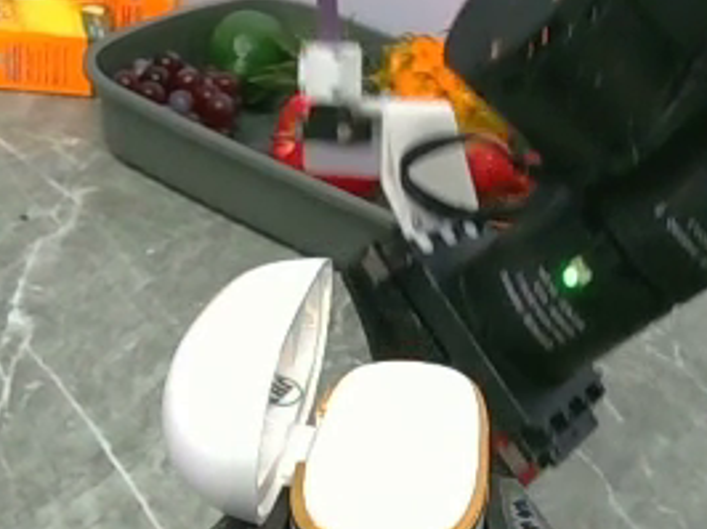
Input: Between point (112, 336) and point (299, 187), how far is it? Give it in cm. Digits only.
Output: 14.3
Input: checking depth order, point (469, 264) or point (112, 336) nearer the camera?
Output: point (469, 264)
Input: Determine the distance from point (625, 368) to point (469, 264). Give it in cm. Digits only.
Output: 31.9
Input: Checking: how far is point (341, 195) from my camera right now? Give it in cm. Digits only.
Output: 62.6
